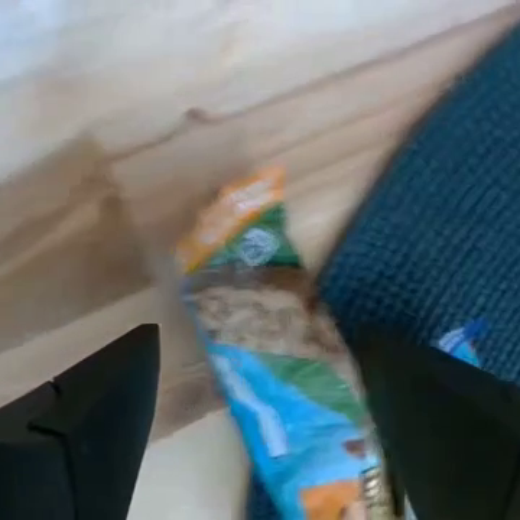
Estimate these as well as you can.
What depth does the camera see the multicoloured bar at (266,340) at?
about 0.112 metres
